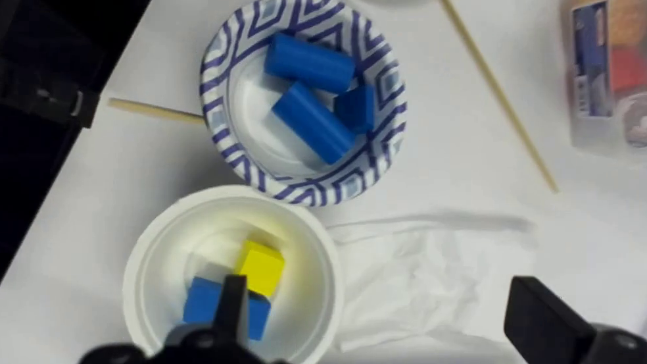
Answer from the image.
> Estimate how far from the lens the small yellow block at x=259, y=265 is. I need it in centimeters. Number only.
38.2
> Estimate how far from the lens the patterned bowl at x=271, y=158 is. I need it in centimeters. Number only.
38.2
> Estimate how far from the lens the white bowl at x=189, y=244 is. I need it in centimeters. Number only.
37.8
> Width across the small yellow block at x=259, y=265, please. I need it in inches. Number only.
1.4
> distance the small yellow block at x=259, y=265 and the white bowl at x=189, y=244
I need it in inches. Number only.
2.2
